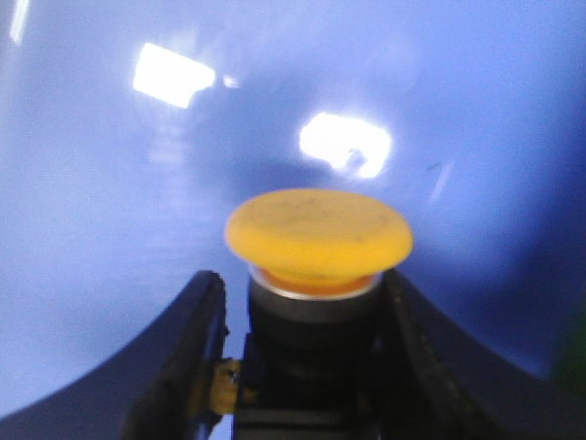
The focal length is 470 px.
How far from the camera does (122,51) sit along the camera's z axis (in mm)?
140

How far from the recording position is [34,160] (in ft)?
0.481

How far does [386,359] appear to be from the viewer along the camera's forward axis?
0.104m

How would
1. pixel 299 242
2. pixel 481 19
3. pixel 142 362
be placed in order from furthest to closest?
pixel 481 19
pixel 299 242
pixel 142 362

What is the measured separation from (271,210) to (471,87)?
7.8 cm

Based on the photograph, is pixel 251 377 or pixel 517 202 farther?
pixel 517 202

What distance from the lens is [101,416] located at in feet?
0.214

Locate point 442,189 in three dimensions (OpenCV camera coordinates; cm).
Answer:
(4.9, -1.0, 15.6)

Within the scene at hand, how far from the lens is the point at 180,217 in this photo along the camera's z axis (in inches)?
6.05

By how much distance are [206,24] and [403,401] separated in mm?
113

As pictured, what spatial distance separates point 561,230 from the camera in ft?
0.525

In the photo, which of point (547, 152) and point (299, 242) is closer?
point (299, 242)

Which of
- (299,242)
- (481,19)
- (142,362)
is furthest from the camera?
(481,19)

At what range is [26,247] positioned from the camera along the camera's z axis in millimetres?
153

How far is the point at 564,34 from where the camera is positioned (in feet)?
0.472

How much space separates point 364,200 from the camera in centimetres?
12.5

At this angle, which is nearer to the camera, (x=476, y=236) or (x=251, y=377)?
(x=251, y=377)

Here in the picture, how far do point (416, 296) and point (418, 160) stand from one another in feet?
0.199

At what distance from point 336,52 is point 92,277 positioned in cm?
10.5

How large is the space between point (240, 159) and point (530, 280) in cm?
10.7

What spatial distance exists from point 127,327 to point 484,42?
0.146 metres

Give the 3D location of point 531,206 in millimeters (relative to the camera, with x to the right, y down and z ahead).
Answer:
(79, -5, 158)

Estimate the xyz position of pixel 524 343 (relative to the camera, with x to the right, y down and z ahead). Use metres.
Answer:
(0.081, 0.043, 0.170)
